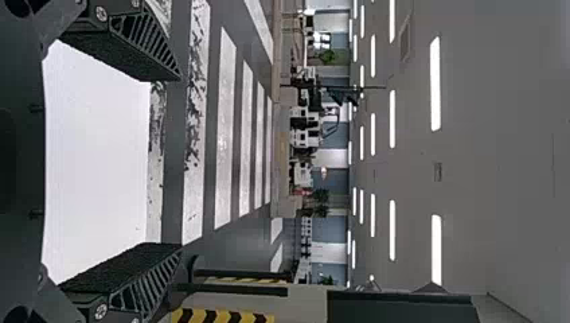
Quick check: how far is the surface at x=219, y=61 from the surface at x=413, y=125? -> About 3.44m
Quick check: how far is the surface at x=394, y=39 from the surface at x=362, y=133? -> About 4.68m
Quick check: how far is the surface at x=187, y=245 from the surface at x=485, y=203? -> About 2.79m
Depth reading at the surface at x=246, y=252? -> About 4.46m
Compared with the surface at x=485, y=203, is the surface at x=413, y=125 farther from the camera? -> Yes
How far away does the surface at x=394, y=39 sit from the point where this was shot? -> About 6.33m
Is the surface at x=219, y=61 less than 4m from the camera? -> Yes
